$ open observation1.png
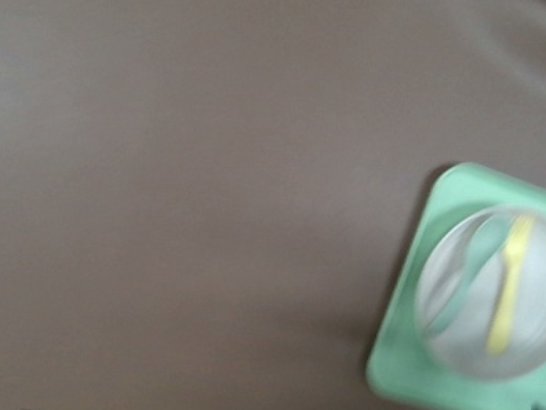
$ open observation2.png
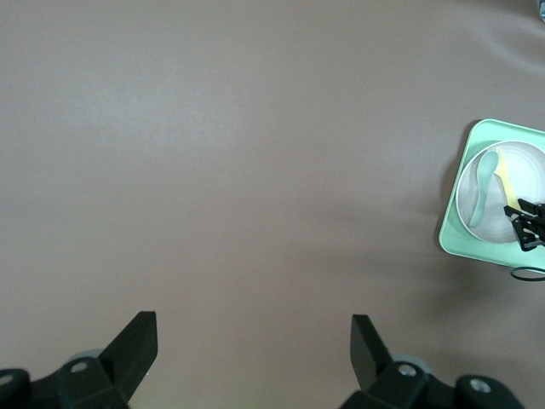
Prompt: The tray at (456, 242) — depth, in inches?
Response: 25.7

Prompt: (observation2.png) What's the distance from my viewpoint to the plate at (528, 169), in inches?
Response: 25.0

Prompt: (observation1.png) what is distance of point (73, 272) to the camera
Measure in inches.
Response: 20.4

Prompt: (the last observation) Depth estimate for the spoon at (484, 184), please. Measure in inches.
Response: 25.0

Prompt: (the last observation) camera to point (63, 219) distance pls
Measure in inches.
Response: 24.4

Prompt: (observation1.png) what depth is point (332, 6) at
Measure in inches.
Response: 22.0

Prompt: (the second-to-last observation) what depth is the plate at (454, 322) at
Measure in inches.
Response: 23.7

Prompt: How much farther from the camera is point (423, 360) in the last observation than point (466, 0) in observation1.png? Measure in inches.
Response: 3.8

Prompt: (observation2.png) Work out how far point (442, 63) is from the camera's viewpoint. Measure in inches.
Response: 24.0

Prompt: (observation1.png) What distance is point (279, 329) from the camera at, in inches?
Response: 22.3

